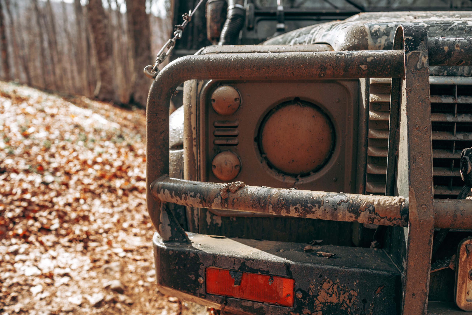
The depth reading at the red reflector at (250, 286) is thirty-nine inches.
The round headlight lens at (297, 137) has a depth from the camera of forty-three inches.
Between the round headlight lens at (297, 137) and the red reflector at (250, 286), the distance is fourteen inches.
